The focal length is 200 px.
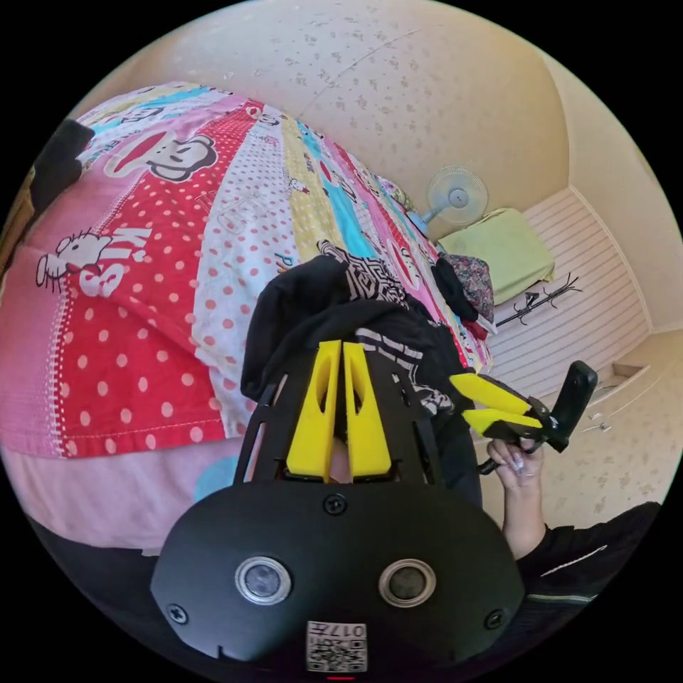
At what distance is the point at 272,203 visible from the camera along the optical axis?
0.836 ft

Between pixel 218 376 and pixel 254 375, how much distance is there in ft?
0.083

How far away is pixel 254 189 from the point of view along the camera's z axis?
0.239 m

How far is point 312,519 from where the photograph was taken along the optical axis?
0.042 metres

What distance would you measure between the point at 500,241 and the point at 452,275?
1.816m

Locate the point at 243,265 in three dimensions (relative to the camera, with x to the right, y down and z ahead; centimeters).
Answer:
(-9.9, -8.3, 17.8)

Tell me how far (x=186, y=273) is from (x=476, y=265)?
3.856ft

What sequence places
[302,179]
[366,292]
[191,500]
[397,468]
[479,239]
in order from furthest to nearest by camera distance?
[479,239], [302,179], [366,292], [191,500], [397,468]

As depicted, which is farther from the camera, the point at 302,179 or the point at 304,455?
the point at 302,179

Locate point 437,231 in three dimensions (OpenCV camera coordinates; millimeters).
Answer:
(1149, -1411, 2022)

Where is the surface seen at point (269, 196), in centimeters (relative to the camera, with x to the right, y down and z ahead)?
(-11.8, -24.8, 25.8)

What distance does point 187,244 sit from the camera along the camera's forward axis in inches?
5.45

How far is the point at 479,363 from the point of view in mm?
724

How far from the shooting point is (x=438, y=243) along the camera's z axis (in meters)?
2.153

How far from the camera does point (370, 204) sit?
0.679m

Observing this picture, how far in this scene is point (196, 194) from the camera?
0.531 feet

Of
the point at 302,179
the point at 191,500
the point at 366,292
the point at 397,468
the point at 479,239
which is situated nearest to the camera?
the point at 397,468

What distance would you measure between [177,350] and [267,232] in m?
0.190

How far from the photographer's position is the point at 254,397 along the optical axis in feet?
0.433

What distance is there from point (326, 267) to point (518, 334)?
281.3 centimetres

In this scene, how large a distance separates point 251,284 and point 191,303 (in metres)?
0.063

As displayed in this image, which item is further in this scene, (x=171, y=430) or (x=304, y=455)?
(x=171, y=430)

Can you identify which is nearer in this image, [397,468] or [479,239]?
[397,468]
